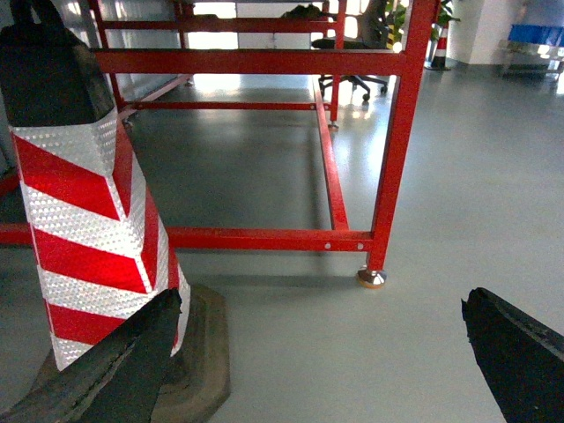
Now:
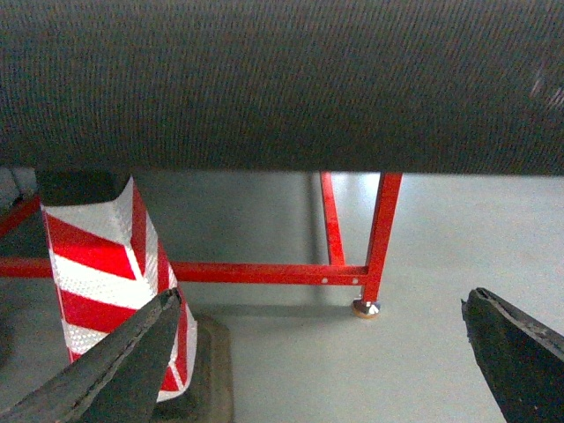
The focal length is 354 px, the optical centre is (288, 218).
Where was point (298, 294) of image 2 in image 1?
[300, 262]
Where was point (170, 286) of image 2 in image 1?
[160, 238]
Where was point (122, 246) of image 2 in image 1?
[103, 178]
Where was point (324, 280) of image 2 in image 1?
[327, 246]
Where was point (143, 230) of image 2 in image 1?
[129, 169]
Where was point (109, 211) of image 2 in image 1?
[88, 136]
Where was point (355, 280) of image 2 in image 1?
[360, 245]
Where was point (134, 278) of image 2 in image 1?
[117, 219]
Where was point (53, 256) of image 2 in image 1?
[25, 188]
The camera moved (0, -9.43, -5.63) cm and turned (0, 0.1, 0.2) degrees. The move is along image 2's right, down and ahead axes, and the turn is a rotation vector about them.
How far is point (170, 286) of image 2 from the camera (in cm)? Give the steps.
In image 1: (160, 238)
Lens distortion: small
Corrected for the turn = (160, 238) rotated by (0, -0.1, -0.2) degrees = (159, 238)
Shift in y = 238 - 286 = -48 px
Pixels from centre = 238 - 218 = 20 px
Depth = (focal length × move down - pixels from centre × move ahead) / shift = (354 × (-9.43) - 20 × (-5.63)) / (-48) = (-3338.22 - (-112.6)) / (-48) = -3225.62 / (-48) = 67.2 cm
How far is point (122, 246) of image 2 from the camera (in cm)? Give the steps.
In image 1: (103, 178)
Lens distortion: small
Corrected for the turn = (103, 178) rotated by (0, -0.1, -0.2) degrees = (102, 179)
Shift in y = 179 - 246 = -67 px
Pixels from centre = 179 - 218 = -39 px
Depth = (focal length × move down - pixels from centre × move ahead) / shift = (354 × (-9.43) - (-39) × (-5.63)) / (-67) = (-3338.22 - 219.57) / (-67) = -3557.79 / (-67) = 53.1 cm
